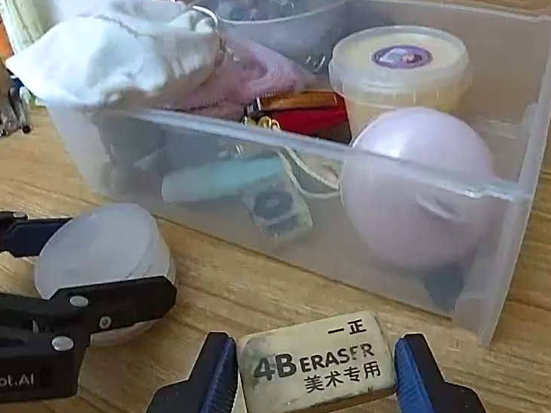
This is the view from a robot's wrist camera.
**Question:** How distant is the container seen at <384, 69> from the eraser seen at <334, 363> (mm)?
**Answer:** ~139mm.

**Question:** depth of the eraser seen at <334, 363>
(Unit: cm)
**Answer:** ~11.6cm.

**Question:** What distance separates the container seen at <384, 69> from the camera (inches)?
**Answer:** ~7.9in.

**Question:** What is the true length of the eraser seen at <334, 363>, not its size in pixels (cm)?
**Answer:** ~3.9cm.

